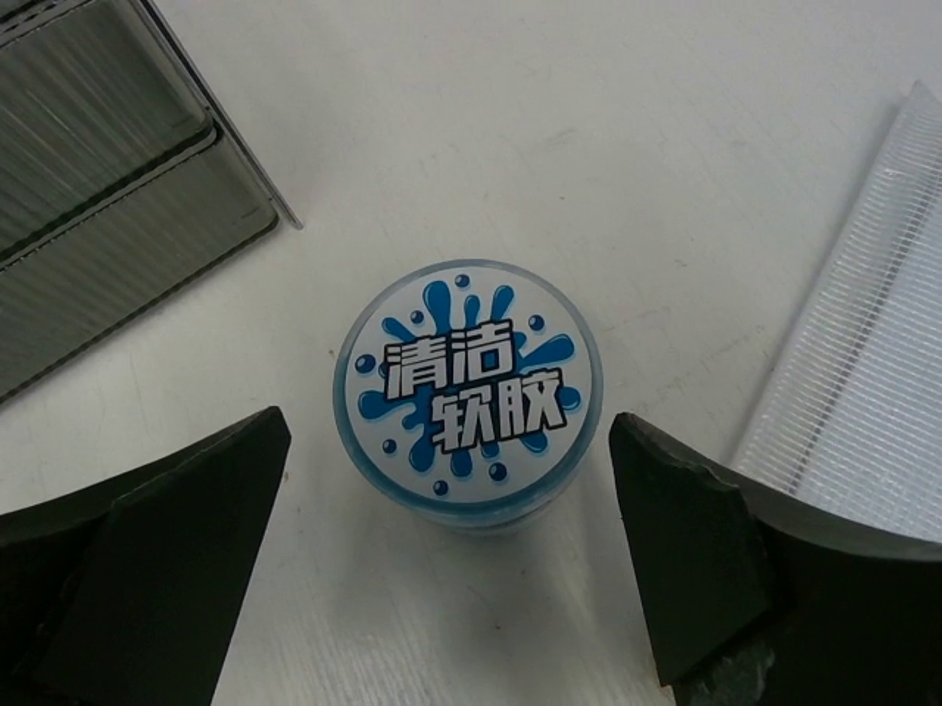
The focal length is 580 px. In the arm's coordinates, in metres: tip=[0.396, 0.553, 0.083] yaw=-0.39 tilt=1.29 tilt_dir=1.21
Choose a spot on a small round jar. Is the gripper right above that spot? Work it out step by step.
Small round jar: at (468, 371)
Going straight down, the gripper lands at: (447, 425)
Gap right in the image ≈ 0.007 m
Gap up in the image ≈ 0.009 m
Image right, in the arm's axes = (cos(yaw), sin(yaw)) = (cos(-0.39), sin(-0.39)) = (0.925, -0.380)
Image up, in the arm's axes = (-sin(yaw), cos(yaw)) = (0.380, 0.925)
Move = gap right × image right + gap up × image up = 0.007 × (0.925, -0.380) + 0.009 × (0.380, 0.925) = (0.010, 0.006) m
Target = tip + move = (0.396, 0.553) + (0.010, 0.006) = (0.406, 0.559) m
Length of the move = √(0.010² + 0.006²) = 0.012 m
Lined up (within 0.02 m)? 0.012 < 0.02, so yes
